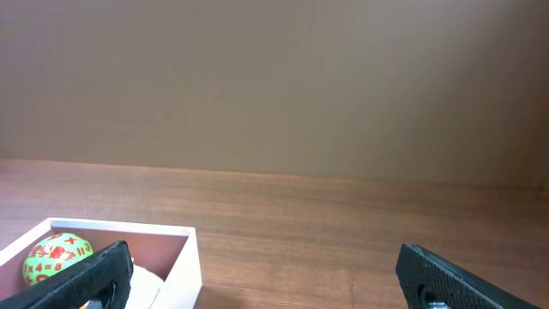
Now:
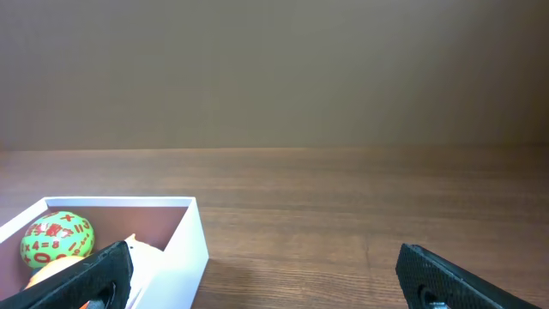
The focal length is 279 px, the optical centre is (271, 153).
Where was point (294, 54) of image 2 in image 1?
[294, 89]
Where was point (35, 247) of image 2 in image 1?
[38, 269]
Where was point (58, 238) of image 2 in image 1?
[61, 260]
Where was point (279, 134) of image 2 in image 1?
[274, 161]
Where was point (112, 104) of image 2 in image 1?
[115, 122]
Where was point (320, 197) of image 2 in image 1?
[310, 229]
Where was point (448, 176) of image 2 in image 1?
[431, 214]
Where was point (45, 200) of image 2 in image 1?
[50, 221]
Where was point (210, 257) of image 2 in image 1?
[203, 284]
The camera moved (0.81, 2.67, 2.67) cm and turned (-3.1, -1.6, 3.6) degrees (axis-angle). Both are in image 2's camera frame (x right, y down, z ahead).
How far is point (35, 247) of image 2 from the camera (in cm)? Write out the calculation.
Match in image 1: (38, 269)
Lens distortion: small
With the camera's turn undone = (38, 269) rotated by (3.1, 1.6, -3.6) degrees = (63, 263)
Disparity in x = 63 - 35 = 28 px
Pixels from centre = 63 - 271 = -208 px
Depth = (focal length * move right - pixels from centre * move ahead) / disparity = (279 * 0.81 - (-208) * 2.67) / 28 = (225.99 - (-555.36)) / 28 = 781.35 / 28 = 27.9 cm
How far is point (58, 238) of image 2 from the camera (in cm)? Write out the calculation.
Match in image 1: (61, 260)
Lens distortion: small
With the camera's turn undone = (61, 260) rotated by (3.1, 1.6, -3.6) degrees = (83, 253)
Disparity in x = 83 - 58 = 25 px
Pixels from centre = 83 - 271 = -188 px
Depth = (focal length * move right - pixels from centre * move ahead) / disparity = (279 * 0.81 - (-188) * 2.67) / 25 = (225.99 - (-501.96)) / 25 = 727.95 / 25 = 29.1 cm
